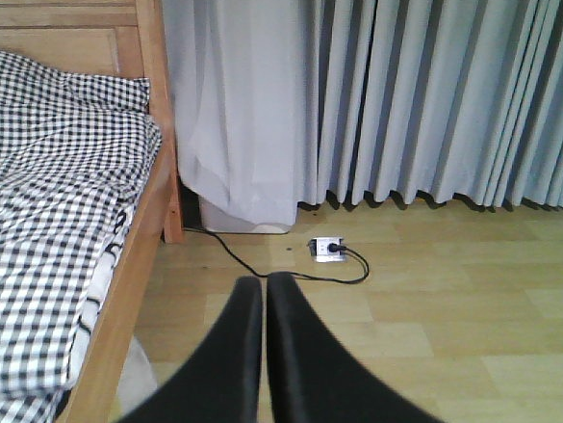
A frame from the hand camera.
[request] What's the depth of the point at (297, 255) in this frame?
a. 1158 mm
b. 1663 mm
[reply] b
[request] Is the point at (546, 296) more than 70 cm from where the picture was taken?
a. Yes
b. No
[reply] a
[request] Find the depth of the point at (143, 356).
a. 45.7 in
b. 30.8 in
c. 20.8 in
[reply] a
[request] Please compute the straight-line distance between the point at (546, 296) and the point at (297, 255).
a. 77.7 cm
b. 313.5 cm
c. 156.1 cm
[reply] a
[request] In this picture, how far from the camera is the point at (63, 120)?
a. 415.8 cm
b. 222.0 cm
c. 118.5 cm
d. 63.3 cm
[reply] c
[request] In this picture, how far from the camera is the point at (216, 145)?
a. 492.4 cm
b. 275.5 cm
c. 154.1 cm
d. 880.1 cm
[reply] c
